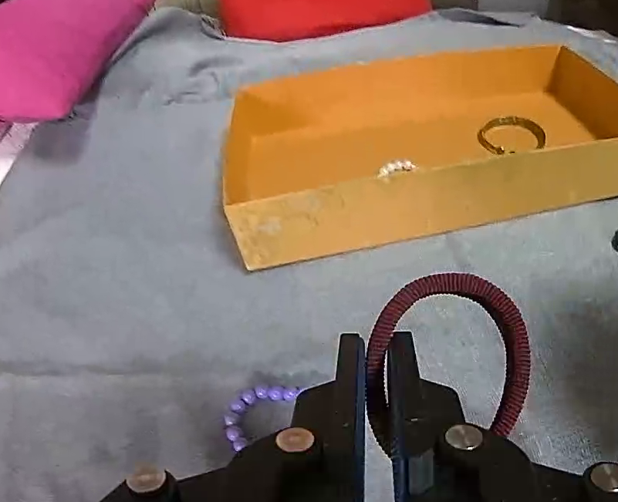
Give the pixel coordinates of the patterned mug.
There isn't a patterned mug in this view.
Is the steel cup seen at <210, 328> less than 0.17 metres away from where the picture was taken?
The camera can't see the steel cup from here.
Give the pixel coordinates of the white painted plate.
I'd need a view that shows the white painted plate, and this one doesn't.
